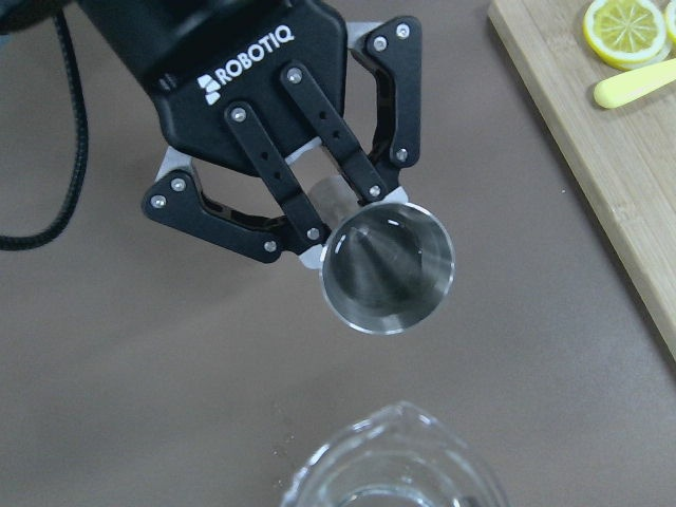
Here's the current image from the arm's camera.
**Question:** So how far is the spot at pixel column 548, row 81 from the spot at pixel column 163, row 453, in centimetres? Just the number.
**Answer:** 37.7

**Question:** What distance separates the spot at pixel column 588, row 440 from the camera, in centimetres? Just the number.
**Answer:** 32.6

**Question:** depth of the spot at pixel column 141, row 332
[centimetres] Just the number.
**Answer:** 34.5

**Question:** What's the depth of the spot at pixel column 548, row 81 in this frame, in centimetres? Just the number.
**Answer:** 35.5

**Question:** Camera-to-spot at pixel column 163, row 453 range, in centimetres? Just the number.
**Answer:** 33.0

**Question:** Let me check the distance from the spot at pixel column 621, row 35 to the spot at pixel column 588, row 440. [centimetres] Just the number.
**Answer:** 28.7

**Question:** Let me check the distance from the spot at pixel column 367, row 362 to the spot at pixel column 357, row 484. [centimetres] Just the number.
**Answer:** 7.8

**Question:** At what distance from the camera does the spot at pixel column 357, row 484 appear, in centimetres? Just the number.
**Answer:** 32.0

